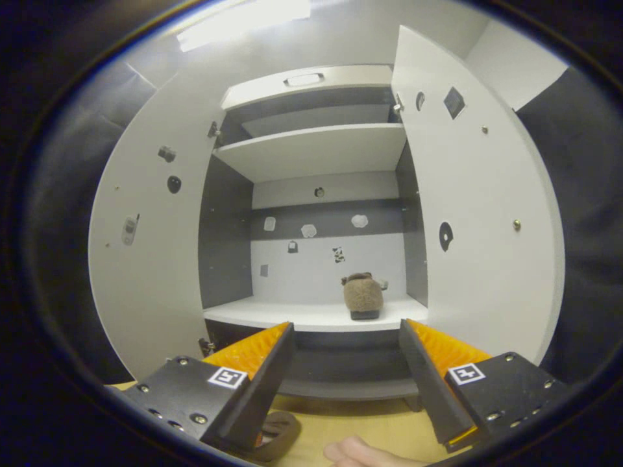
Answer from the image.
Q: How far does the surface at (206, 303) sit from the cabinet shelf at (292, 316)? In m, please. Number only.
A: 0.22
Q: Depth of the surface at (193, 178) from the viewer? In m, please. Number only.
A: 0.41
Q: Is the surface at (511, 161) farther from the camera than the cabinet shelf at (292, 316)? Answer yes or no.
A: No
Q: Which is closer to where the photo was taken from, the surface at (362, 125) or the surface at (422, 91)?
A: surface at (422, 91)
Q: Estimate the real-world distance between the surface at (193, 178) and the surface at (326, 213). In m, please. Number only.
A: 0.41
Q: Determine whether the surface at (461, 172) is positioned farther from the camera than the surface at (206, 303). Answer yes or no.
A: No
